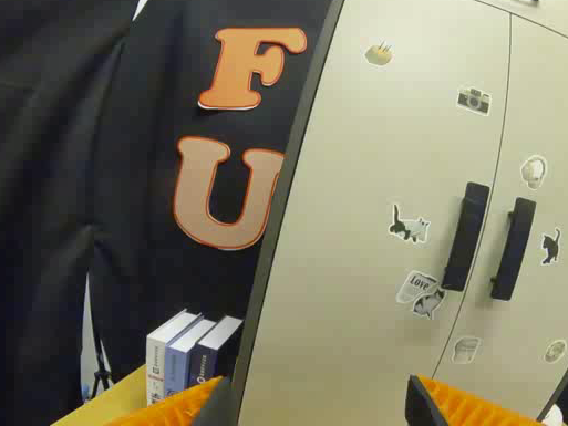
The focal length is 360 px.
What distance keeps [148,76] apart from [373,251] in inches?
35.84

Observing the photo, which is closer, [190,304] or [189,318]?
[189,318]

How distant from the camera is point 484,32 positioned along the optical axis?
38.9 cm

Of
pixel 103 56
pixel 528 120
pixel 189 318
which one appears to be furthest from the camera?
pixel 103 56

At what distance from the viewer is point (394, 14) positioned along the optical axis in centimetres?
40.3

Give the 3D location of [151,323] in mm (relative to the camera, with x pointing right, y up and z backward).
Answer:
(-418, -385, -995)

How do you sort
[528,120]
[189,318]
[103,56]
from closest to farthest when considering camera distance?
[528,120] → [189,318] → [103,56]

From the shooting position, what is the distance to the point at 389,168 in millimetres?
409

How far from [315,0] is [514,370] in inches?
45.65

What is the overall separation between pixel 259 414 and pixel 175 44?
1.088m

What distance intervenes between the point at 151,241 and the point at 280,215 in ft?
2.236

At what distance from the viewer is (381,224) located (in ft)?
1.349

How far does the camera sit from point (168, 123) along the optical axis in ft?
3.120

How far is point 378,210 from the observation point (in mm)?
411

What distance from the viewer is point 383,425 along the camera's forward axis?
1.385 feet

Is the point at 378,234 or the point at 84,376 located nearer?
the point at 378,234

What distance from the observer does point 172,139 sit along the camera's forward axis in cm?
95.0

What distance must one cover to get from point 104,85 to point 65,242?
1.763ft

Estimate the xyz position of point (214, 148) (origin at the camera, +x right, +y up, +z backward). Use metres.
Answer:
(-0.189, 0.194, -0.923)

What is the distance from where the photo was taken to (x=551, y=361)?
1.244 feet

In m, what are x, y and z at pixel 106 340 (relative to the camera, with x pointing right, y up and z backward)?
(-0.598, -0.473, -1.002)

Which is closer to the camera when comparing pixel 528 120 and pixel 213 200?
pixel 528 120

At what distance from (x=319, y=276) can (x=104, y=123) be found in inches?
35.07
